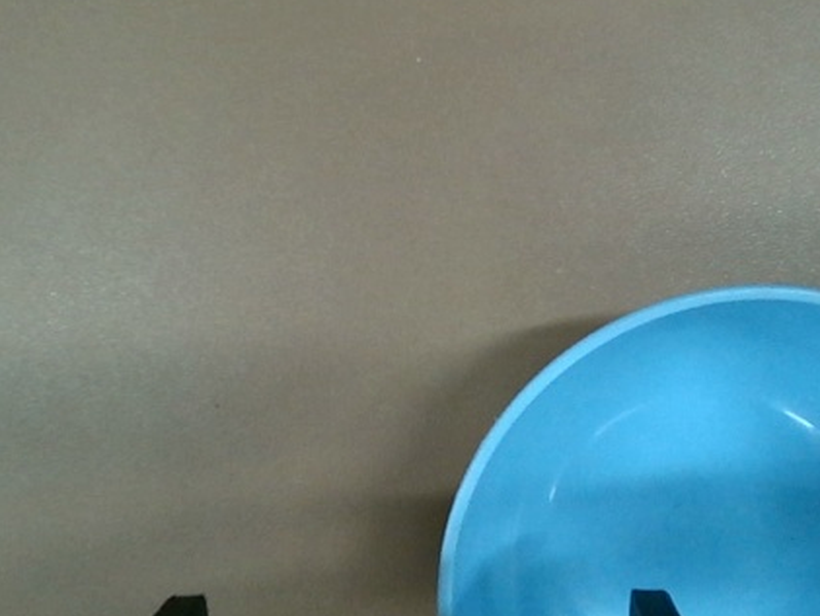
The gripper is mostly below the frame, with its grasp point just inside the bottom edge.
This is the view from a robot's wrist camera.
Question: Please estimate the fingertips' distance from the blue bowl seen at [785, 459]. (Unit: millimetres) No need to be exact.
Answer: About 108 mm

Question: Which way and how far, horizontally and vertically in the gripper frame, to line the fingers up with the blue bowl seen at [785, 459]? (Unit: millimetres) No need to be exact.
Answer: 97 mm to the right, 22 mm up

